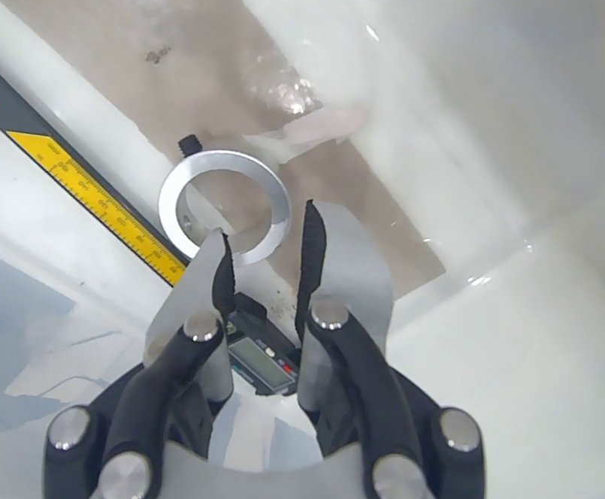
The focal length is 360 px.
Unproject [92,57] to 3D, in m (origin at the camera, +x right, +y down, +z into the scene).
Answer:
(-0.072, -0.066, 0.113)

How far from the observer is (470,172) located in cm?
14.7

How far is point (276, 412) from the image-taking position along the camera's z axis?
0.226 m

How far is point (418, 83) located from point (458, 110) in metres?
0.019

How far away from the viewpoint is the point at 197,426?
7.9 centimetres

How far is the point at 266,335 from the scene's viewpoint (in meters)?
0.172

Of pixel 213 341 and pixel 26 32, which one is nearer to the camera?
pixel 213 341

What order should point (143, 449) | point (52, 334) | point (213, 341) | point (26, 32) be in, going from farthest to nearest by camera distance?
point (52, 334) → point (26, 32) → point (213, 341) → point (143, 449)

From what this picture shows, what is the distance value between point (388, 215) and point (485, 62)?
0.211 feet

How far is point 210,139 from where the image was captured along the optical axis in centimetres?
13.2

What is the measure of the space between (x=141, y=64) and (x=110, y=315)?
0.123 meters

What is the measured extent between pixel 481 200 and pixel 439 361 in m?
0.102

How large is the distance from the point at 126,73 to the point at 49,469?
0.386 feet

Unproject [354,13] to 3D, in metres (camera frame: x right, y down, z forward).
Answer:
(0.017, -0.076, 0.114)

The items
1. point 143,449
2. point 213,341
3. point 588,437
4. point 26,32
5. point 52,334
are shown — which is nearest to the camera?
point 143,449

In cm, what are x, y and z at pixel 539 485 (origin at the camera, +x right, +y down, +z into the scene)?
(19.9, 19.8, 30.9)

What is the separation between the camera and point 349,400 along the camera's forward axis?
7.4 cm

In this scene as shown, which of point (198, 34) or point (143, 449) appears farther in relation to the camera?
point (198, 34)

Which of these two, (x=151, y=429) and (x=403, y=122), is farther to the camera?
(x=403, y=122)

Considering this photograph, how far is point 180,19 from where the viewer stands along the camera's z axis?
110mm

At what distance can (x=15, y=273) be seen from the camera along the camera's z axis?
6.17 inches

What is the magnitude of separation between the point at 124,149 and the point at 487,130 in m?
0.138

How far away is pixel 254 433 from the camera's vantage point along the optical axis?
21.7 centimetres
